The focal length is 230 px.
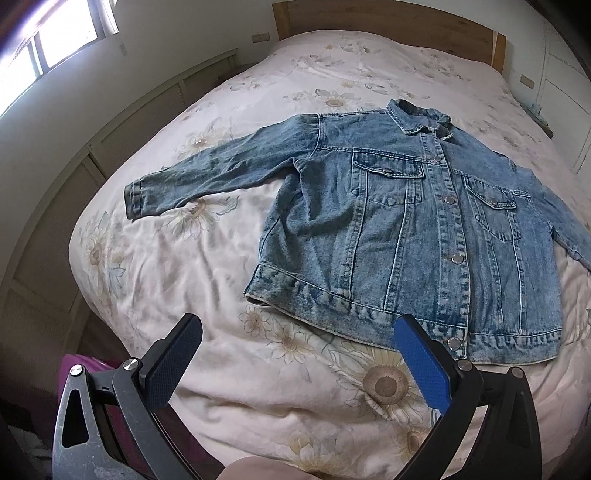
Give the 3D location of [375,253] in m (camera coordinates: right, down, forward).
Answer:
(0.100, 0.006, 0.279)

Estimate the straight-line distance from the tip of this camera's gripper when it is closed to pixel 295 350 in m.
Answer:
0.126

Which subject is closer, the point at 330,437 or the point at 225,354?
the point at 330,437

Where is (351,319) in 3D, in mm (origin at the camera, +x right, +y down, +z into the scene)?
(58, 77, 234)

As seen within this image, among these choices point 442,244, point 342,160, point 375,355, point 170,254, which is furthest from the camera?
point 342,160

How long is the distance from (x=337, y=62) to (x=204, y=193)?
1.020 m

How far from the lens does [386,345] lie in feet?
0.713

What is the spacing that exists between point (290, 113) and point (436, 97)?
544 millimetres

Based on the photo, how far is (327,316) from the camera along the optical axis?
233mm

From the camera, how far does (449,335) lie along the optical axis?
0.664ft

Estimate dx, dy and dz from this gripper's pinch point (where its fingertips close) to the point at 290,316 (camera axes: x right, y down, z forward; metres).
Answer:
(-0.007, 0.042, 0.117)

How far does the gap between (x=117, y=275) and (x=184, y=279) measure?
6.87 inches

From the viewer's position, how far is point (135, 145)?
1028 mm

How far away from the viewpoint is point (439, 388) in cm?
5.9

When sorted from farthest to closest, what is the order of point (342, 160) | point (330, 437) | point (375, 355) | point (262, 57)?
point (262, 57) → point (342, 160) → point (375, 355) → point (330, 437)

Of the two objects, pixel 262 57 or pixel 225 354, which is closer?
pixel 225 354

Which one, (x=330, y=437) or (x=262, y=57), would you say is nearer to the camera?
(x=330, y=437)

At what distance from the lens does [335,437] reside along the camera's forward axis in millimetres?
167

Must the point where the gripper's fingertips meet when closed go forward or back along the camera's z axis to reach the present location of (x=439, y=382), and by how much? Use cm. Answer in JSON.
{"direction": "back", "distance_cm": 7.0}

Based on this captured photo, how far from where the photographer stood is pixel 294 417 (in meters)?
0.184

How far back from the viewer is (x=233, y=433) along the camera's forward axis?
7.09 inches

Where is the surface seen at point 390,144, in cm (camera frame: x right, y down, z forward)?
(19.0, -21.3, 40.3)

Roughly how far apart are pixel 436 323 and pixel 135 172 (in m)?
0.736

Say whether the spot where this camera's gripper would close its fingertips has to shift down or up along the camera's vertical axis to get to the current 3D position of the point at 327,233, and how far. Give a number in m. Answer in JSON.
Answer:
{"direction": "up", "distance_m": 0.056}

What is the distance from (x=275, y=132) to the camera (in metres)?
0.462

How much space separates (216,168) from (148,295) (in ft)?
0.924

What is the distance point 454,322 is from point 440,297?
0.125 ft
